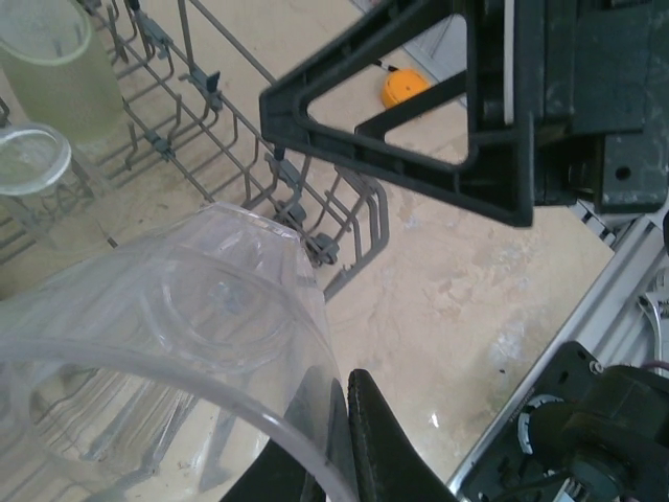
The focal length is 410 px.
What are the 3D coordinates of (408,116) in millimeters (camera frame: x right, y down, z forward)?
(38, -65, 199)

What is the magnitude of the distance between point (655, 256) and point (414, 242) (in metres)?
0.316

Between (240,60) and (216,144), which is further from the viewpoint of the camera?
(240,60)

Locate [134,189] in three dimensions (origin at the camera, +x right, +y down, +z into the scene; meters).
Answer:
(-0.194, -0.058, 0.401)

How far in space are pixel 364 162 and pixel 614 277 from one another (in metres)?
0.492

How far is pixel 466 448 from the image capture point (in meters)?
0.380

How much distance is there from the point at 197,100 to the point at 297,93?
378mm

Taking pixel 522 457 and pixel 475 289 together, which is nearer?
pixel 522 457

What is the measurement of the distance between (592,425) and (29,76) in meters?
0.458

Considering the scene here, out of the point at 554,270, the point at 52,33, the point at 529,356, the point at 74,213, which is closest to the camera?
the point at 52,33

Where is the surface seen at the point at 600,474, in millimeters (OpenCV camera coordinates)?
(187, 156, 279)

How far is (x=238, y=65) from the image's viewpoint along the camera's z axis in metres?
0.473

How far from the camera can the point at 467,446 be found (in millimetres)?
380

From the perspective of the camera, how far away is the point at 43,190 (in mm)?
265

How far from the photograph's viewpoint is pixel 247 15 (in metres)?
0.501

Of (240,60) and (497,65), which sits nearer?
(497,65)

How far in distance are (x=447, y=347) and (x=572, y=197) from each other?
0.301 metres

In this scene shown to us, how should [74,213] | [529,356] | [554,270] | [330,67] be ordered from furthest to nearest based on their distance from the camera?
1. [554,270]
2. [529,356]
3. [74,213]
4. [330,67]

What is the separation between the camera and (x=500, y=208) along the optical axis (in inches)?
3.51

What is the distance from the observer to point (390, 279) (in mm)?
421

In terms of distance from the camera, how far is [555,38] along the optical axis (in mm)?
77

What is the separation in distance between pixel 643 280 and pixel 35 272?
64.8 centimetres

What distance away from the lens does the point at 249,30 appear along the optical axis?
493 mm
